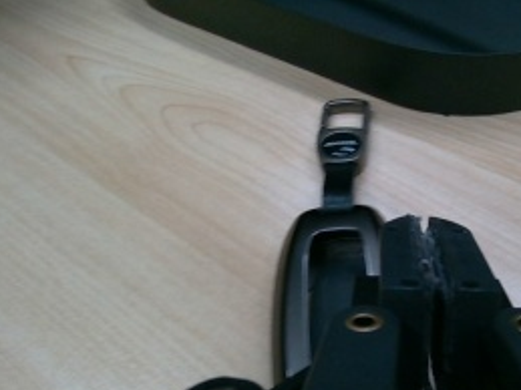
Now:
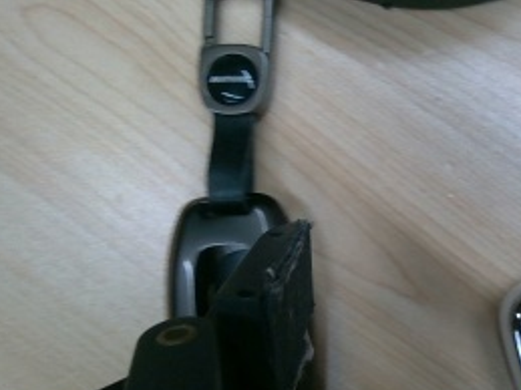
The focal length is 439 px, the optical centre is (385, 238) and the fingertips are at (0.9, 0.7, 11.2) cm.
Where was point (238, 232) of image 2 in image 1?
[344, 224]
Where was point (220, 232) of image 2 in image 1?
[330, 224]
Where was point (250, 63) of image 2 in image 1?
[354, 136]
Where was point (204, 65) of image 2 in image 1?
[321, 137]
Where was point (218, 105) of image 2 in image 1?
[330, 158]
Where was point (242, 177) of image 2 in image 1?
[348, 199]
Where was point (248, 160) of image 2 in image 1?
[351, 193]
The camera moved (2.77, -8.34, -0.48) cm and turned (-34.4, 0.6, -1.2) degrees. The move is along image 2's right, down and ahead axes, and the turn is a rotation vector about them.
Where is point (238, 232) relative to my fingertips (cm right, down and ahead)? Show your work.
Match in image 1: (344, 224)
Lens distortion: small
With the camera's turn undone = (344, 224) rotated by (34.4, -0.6, 1.2) degrees = (332, -85)
Parallax in y = -85 - 232 = -317 px
Pixels from centre = -85 - 238 = -323 px
Depth = (focal length × move down - pixels from centre × move ahead) / parallax = (439 × (-8.34) - (-323) × (-0.48)) / (-317) = (-3661.26 - 155.04) / (-317) = -3816.3 / (-317) = 12.0 cm
Right of the camera = (x - centre x) × depth / focal length = (238 - 385) × 12.0 / 439 = -4.0 cm
Down from the camera = (y - centre y) × depth / focal length = (232 - 238) × 12.0 / 439 = -0.2 cm
Offset = (right, down, depth) - fingertips = (-4.0, -0.2, 12.0) - (0.9, 0.7, 11.2) = (-4.9, -0.9, 0.8) cm
Would closing now pinch that exact spot? maybe
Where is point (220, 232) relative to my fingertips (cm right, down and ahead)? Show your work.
Match in image 1: (330, 224)
Lens distortion: small
With the camera's turn undone = (330, 224) rotated by (34.4, -0.6, 1.2) degrees = (315, -86)
Parallax in y = -86 - 232 = -318 px
Pixels from centre = -86 - 238 = -324 px
Depth = (focal length × move down - pixels from centre × move ahead) / parallax = (439 × (-8.34) - (-324) × (-0.48)) / (-318) = (-3661.26 - 155.52) / (-318) = -3816.78 / (-318) = 12.0 cm
Right of the camera = (x - centre x) × depth / focal length = (220 - 385) × 12.0 / 439 = -4.5 cm
Down from the camera = (y - centre y) × depth / focal length = (232 - 238) × 12.0 / 439 = -0.2 cm
Offset = (right, down, depth) - fingertips = (-4.5, -0.2, 12.0) - (0.9, 0.7, 11.2) = (-5.4, -0.9, 0.8) cm
Would closing now pinch that exact spot? no
